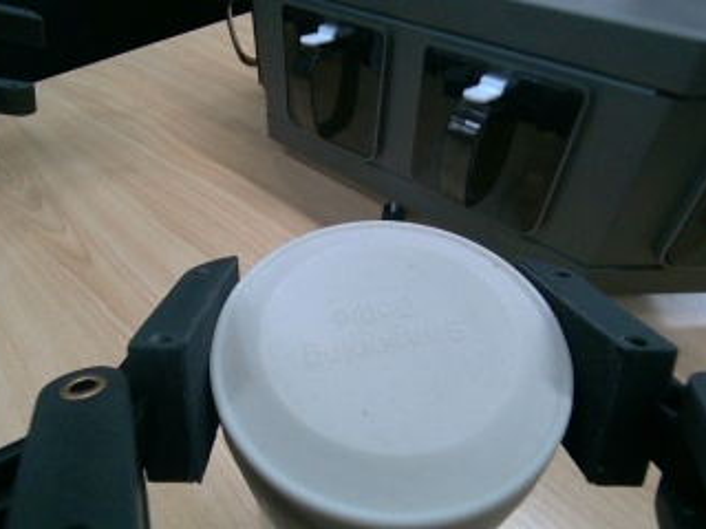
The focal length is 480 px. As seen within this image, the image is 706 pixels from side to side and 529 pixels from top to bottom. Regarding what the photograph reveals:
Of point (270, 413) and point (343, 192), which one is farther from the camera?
point (343, 192)

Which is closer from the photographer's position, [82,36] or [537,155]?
[537,155]

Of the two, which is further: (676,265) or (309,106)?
(309,106)

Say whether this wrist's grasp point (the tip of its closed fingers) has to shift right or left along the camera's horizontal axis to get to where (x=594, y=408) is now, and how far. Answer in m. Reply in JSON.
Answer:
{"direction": "right", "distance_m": 0.033}

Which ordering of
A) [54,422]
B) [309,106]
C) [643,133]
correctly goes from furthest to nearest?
[309,106]
[643,133]
[54,422]

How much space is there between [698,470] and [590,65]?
0.570ft

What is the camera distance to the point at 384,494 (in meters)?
0.060

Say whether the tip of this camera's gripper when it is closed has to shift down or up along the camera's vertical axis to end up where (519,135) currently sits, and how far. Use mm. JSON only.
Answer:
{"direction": "up", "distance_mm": 67}

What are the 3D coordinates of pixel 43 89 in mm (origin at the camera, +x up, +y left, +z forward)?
(180, 317, 475)

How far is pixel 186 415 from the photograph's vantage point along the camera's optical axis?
0.226ft

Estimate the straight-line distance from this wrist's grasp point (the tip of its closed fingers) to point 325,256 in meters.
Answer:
0.027

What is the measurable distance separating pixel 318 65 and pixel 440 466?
24.6 cm

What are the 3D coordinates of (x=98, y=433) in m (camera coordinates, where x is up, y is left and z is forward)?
(-0.020, 0.031, 0.056)

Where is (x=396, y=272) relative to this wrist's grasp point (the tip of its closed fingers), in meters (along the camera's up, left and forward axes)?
(0.005, -0.004, -0.026)

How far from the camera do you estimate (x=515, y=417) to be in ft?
0.226

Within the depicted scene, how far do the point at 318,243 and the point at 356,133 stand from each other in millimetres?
217

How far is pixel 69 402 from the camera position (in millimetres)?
61

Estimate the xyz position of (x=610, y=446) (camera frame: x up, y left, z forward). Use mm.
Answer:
(-27, -38, 73)

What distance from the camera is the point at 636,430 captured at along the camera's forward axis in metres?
0.073

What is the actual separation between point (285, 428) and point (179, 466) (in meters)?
0.019

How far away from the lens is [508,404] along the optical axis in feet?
0.231

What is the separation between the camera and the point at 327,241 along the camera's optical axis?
0.091m

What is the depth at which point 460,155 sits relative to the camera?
0.756 feet

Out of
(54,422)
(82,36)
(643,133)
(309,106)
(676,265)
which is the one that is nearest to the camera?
(54,422)

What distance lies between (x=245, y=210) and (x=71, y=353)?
0.144 meters

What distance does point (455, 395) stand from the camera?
0.071 m

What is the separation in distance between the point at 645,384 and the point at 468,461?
1.13 inches
